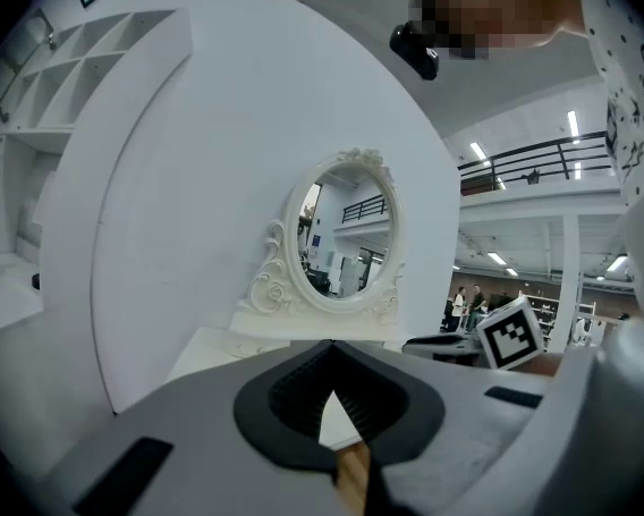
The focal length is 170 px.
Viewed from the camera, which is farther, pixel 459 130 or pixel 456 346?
pixel 459 130

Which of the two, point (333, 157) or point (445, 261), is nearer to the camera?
point (333, 157)

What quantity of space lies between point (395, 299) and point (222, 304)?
0.73m

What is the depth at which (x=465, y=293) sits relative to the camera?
4402 mm

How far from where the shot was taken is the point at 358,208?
72.5cm

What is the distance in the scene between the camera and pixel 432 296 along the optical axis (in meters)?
0.92

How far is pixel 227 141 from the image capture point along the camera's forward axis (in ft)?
1.70

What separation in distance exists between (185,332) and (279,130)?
0.83 meters

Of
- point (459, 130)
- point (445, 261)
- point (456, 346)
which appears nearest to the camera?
point (456, 346)

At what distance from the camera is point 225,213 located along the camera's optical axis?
541 millimetres

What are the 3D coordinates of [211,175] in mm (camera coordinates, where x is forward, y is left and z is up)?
(514, 388, 287)

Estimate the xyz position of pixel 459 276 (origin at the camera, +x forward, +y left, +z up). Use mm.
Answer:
(4615, -4481, -599)

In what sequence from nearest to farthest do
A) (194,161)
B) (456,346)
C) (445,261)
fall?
(456,346) → (194,161) → (445,261)

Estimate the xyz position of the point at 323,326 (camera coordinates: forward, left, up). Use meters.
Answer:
(0.609, -0.004, -0.252)

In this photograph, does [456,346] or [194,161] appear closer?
[456,346]

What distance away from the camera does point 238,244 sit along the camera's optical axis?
56.3 centimetres

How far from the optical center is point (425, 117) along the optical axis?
2.881 feet

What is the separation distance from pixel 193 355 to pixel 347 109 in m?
1.12

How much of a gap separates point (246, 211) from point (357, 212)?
0.45 m

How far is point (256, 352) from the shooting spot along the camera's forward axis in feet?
1.43

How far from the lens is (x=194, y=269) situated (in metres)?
0.52

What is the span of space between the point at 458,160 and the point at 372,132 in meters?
5.49

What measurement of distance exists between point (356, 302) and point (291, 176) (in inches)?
22.05
